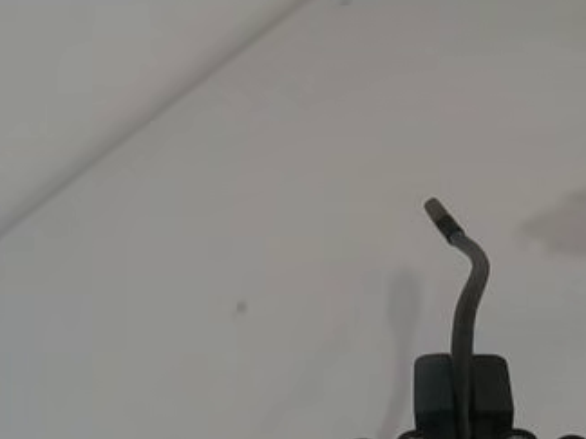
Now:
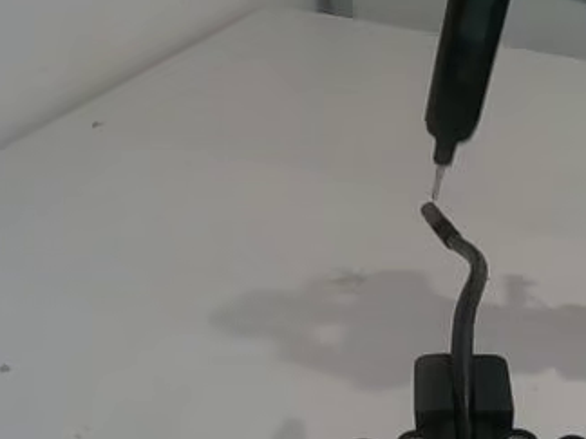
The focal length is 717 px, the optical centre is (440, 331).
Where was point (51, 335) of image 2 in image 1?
[287, 266]
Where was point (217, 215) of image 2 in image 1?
[473, 105]
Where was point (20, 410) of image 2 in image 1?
[253, 360]
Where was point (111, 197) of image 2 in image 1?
[355, 91]
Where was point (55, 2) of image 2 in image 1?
out of view
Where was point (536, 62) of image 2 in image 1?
out of view
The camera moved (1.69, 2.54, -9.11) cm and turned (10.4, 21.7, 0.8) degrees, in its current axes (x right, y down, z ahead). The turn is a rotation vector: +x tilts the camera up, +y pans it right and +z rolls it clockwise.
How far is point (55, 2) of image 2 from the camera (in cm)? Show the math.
Same point in image 1: out of view, so can't triangulate
Estimated depth ≈ 52.6 cm
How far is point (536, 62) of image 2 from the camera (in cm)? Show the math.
Same point in image 1: out of view, so can't triangulate
Estimated depth ≈ 70.9 cm
